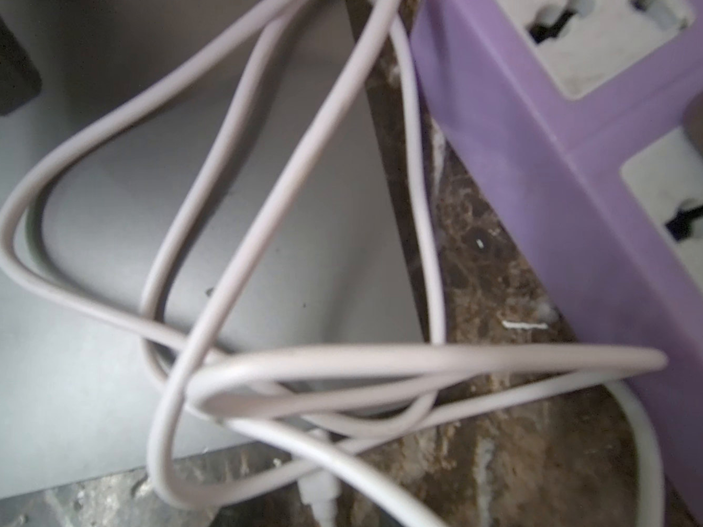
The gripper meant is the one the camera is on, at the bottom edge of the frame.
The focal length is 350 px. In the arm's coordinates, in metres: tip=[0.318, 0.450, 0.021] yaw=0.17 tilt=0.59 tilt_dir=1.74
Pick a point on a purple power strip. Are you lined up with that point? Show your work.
Purple power strip: pixel (601, 176)
Going straight down, the gripper lands at: (315, 508)
Offset right in the image ≈ 0.059 m
Offset up in the image ≈ 0.073 m
Image right, in the arm's axes = (cos(yaw), sin(yaw)) = (cos(0.17), sin(0.17)) = (0.986, 0.169)
Image up, in the arm's axes = (-sin(yaw), cos(yaw)) = (-0.169, 0.986)
Move = offset right × image right + offset up × image up = 0.059 × (0.986, 0.169) + 0.073 × (-0.169, 0.986) = (0.046, 0.082) m
Target = tip + move = (0.318, 0.450) + (0.046, 0.082) = (0.364, 0.532) m
Distance to move = √(0.046² + 0.082²) = 0.094 m
Lined up (within 0.02 m)? 0.094 ≥ 0.02, so no
